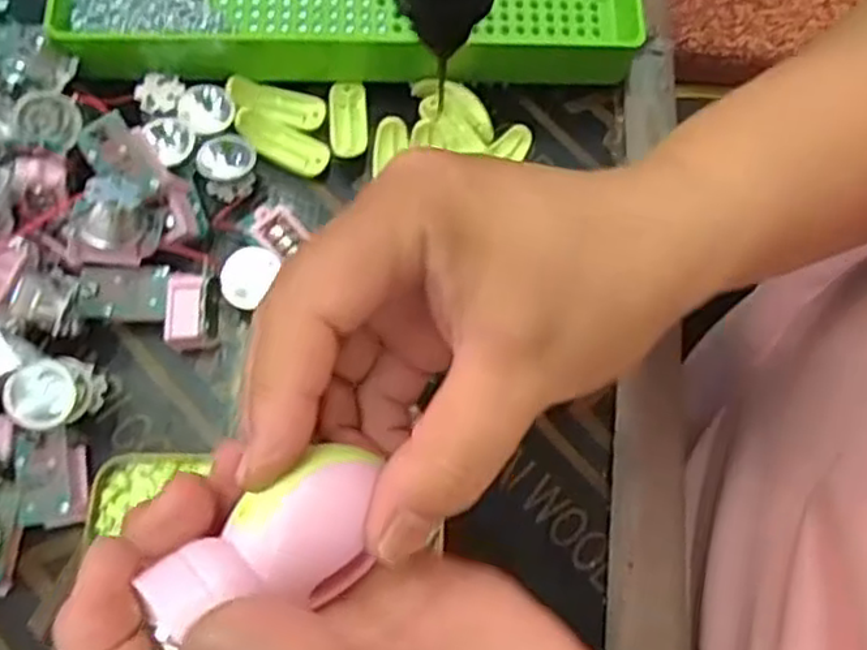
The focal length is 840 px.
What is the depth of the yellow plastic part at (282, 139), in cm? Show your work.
Edge pixels: (234, 122), (328, 166)
Physical size ~ 4.5 cm
Apparent size = sqrt((328 - 234)**2 + (166 - 122)**2) = 104 px
Distance = focal length * physical size / apparent size = 840 * 4.5 / 104 = 36.3 cm
